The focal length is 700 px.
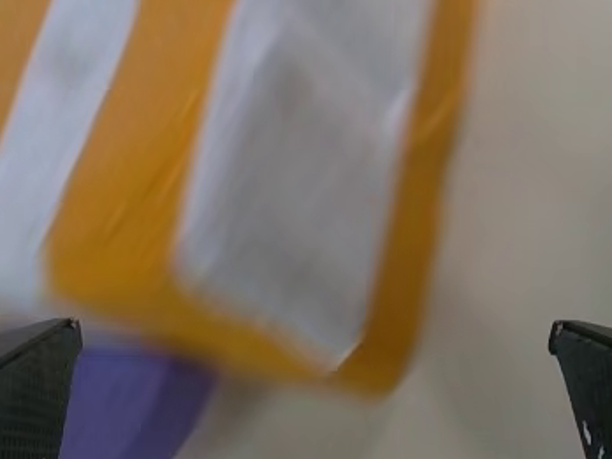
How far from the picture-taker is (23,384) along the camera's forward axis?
0.249ft

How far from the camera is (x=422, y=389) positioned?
0.634 feet

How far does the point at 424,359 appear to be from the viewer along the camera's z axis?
7.75 inches

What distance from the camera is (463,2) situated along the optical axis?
232 millimetres

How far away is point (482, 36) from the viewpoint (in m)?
0.227

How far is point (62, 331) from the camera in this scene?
0.301 ft

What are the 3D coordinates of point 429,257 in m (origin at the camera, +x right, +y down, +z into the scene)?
(0.036, 0.009, 0.207)

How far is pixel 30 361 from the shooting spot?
3.08 inches

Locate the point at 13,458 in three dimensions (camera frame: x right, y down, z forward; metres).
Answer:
(-0.031, 0.025, 0.070)

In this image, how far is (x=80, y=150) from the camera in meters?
0.166

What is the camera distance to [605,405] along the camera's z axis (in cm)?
8.8
